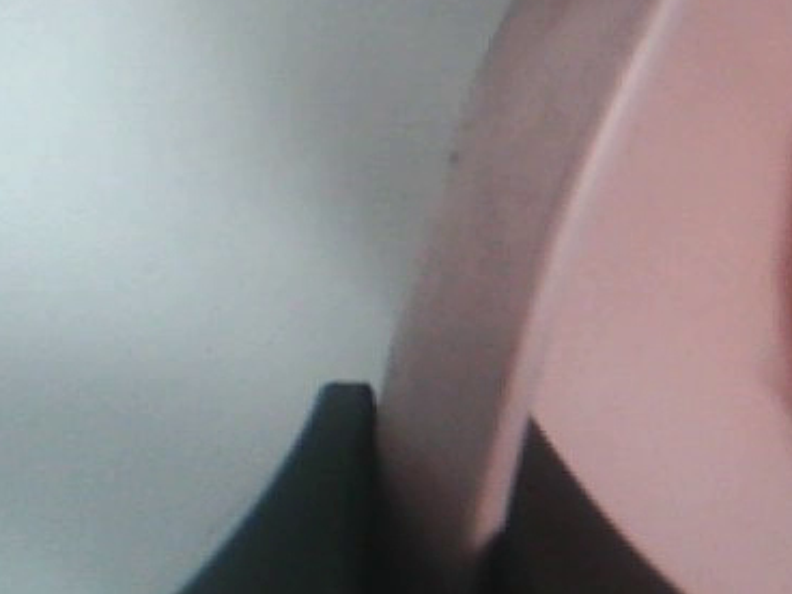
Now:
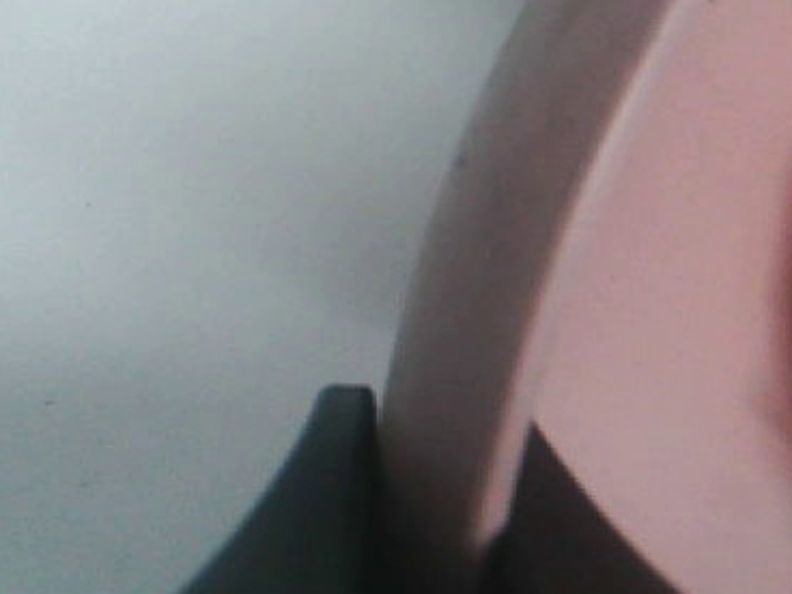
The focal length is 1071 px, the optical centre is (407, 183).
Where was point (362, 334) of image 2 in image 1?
[21, 453]
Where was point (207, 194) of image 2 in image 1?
out of view
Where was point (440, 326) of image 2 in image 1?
moved
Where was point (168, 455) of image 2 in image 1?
out of view
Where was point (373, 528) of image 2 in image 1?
on the gripper
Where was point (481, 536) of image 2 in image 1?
on the gripper
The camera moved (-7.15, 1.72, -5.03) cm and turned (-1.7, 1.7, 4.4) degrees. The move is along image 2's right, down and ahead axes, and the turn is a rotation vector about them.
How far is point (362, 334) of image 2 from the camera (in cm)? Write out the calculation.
In image 1: (21, 453)
Lens distortion: small
Corrected for the turn = (21, 453) rotated by (1.7, -1.7, -4.4) degrees = (9, 452)
Disparity in x = 9 - 362 = -353 px
Pixels from centre = 9 - 407 = -398 px
Depth = (focal length * move right - pixels from centre * move ahead) / disparity = (1071 * (-7.15) - (-398) * (-5.03)) / (-353) = (-7657.65 - 2001.94) / (-353) = -9659.59 / (-353) = 27.4 cm
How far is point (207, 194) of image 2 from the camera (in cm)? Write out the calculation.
In image 1: out of view, so can't triangulate
Depth ~ 24.3 cm
